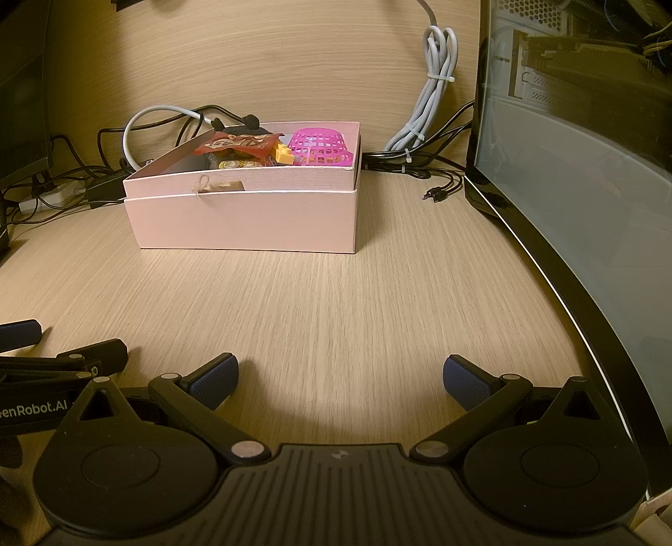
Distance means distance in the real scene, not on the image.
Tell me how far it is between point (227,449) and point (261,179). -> about 17.6 centimetres
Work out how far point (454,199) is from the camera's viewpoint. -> about 34.1 centimetres
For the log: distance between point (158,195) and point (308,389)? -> about 17.9 centimetres
